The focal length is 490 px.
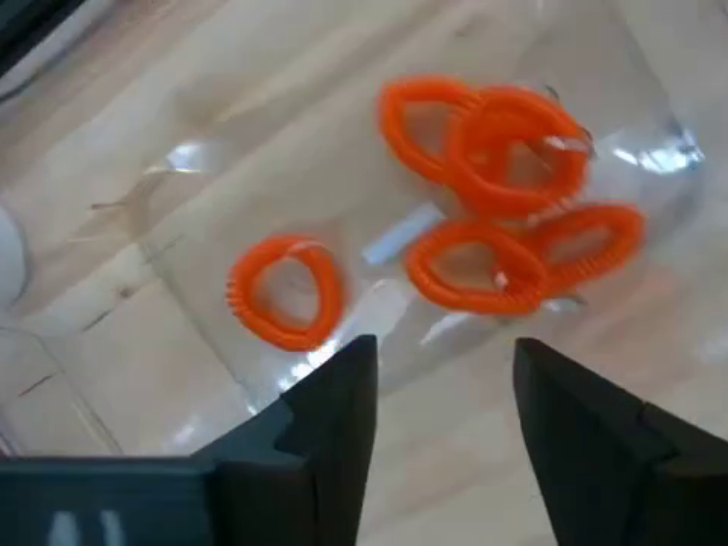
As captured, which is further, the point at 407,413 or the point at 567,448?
the point at 407,413

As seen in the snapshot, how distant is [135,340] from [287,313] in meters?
0.08

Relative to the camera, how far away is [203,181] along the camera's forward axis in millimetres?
226

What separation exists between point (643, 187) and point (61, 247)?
10.36 inches

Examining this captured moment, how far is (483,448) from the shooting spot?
21.8 centimetres

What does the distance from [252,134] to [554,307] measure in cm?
14.9

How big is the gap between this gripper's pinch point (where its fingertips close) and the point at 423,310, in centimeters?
10.5

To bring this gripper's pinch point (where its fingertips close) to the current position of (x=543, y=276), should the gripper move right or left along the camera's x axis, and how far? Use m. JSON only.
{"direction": "right", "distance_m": 0.050}

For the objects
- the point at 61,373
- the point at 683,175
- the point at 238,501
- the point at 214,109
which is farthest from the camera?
the point at 61,373

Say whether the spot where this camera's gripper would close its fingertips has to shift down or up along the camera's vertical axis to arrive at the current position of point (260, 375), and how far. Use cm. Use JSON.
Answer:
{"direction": "down", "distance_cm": 2.8}

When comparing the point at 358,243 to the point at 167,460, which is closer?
the point at 167,460

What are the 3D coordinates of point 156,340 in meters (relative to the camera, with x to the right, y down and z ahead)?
(-0.098, 0.032, 0.244)

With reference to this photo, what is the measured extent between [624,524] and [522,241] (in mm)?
146

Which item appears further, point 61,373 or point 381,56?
point 61,373

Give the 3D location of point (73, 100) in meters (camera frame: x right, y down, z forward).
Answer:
(-0.130, -0.077, 0.233)

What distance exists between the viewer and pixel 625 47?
0.590ft

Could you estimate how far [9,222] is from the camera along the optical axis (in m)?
0.25

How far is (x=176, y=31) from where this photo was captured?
8.55 inches

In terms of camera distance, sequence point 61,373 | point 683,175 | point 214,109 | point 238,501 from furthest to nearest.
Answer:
1. point 61,373
2. point 214,109
3. point 683,175
4. point 238,501

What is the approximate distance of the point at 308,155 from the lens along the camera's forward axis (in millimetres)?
213

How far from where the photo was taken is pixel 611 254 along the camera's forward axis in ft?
0.61

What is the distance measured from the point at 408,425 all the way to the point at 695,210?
0.15 metres

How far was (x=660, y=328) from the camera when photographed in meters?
0.19

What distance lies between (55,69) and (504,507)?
284 millimetres

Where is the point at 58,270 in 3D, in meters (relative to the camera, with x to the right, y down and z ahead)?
(-0.146, -0.001, 0.250)

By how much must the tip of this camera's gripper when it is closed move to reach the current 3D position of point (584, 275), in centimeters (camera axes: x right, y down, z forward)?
(6.8, -1.9, 8.1)

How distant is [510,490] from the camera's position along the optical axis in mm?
218
